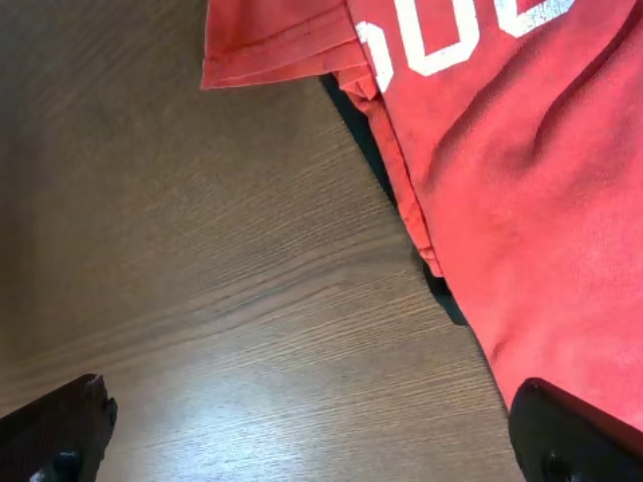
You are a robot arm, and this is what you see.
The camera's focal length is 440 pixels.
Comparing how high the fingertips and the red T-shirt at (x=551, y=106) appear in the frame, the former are lower.
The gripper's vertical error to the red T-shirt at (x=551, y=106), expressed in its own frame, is 4.9 cm up.
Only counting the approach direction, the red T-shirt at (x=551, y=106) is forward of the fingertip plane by 10.2 cm.
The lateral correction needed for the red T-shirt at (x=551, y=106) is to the right.
